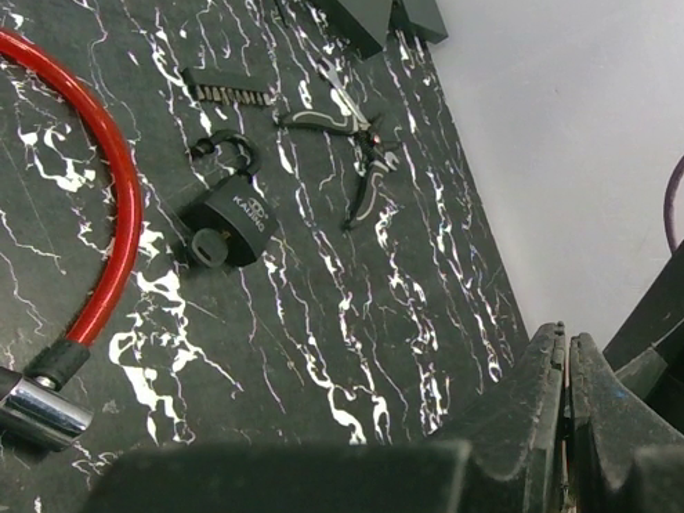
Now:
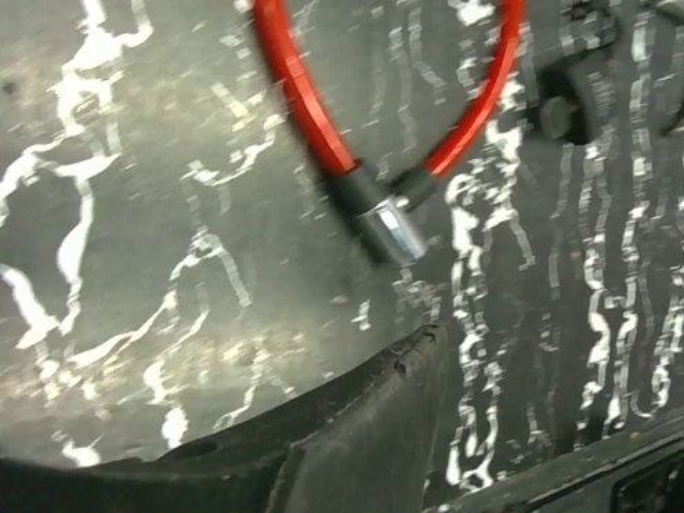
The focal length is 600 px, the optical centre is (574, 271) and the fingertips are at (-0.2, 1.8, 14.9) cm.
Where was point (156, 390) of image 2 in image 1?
out of view
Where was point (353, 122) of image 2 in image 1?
out of view
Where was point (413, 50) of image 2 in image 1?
[9, 234]
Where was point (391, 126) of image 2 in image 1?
[9, 312]
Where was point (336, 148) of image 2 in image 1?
out of view
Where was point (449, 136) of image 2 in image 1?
[90, 300]
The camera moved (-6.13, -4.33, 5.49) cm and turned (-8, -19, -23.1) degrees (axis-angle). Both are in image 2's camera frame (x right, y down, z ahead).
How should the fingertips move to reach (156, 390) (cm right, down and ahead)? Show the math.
Match in image 1: out of view, so can't triangulate
Depth ~ 25.9 cm
Right of the camera ~ -18.3 cm
Down from the camera ~ 5.2 cm
Offset = (right, down, depth) - fingertips = (-18.3, 5.2, 25.9) - (-0.2, 1.8, 14.9) = (-18.1, 3.4, 11.0) cm
Between the fingers? no
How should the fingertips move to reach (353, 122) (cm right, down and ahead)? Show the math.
Match in image 1: out of view, so can't triangulate
Depth ~ 31.6 cm
Right of the camera ~ -11.8 cm
Down from the camera ~ -7.9 cm
Offset = (right, down, depth) - fingertips = (-11.8, -7.9, 31.6) - (-0.2, 1.8, 14.9) = (-11.6, -9.7, 16.7) cm
Between the fingers? no
